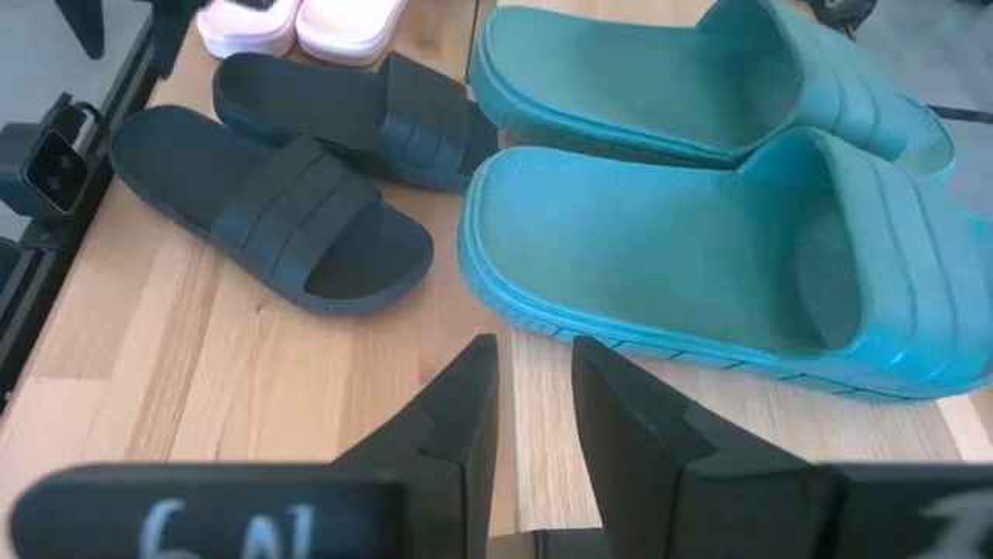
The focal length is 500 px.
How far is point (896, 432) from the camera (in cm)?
21.0
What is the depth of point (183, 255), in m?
0.355
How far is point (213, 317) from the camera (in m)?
0.337
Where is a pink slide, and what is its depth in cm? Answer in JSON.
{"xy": [346, 28], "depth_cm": 45.3}
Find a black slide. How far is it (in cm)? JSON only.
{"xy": [276, 204], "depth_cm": 31.6}
